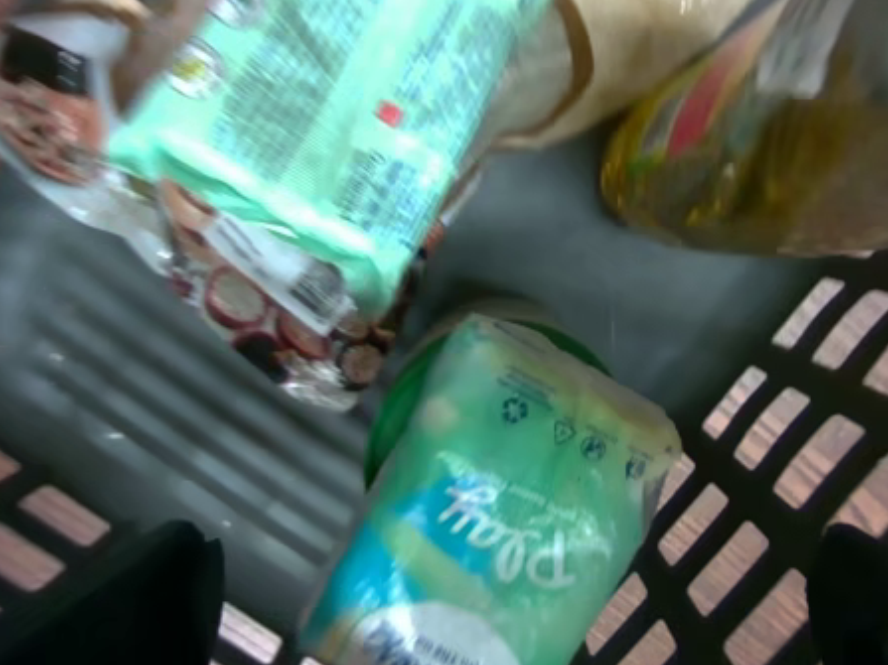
Which side of the PanTree snack pouch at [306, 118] is its far side from the gripper, right or left, as the camera sees it?
Left.

Is it false that the PanTree snack pouch sits right of the photo's centre?
Yes.

